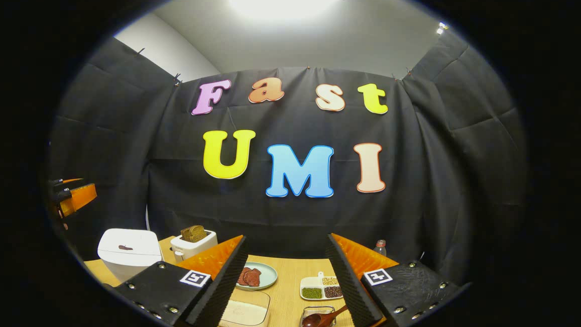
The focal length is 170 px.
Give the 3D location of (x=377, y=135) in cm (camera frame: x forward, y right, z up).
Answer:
(85.6, 51.8, 19.3)

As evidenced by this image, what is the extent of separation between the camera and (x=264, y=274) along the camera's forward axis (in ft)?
1.610

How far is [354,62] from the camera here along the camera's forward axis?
1761mm

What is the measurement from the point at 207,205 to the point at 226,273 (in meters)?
0.924

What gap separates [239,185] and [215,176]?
0.159 m

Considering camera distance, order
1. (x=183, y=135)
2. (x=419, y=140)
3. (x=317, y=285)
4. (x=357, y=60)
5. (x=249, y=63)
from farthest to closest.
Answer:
1. (x=249, y=63)
2. (x=357, y=60)
3. (x=183, y=135)
4. (x=419, y=140)
5. (x=317, y=285)

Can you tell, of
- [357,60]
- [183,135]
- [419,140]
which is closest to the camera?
[419,140]

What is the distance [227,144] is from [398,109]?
1.141 m

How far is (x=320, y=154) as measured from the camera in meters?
0.867

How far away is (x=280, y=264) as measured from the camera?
59.5 centimetres

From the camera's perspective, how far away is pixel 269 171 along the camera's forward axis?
86.8 cm

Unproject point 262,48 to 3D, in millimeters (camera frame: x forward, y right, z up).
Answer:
(1822, -404, 1978)

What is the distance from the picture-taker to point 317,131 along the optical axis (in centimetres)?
89.2

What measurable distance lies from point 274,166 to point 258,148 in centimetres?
14.8

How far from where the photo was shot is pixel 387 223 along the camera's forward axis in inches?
29.35

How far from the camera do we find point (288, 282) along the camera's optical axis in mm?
448

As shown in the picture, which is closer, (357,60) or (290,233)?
(290,233)

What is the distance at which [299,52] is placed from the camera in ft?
6.033

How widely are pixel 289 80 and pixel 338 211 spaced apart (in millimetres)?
968

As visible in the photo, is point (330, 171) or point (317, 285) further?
point (330, 171)

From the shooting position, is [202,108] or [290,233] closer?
[290,233]

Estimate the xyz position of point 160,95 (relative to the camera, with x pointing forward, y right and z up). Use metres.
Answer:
(0.990, -1.187, 0.734)

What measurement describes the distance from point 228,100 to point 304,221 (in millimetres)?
979
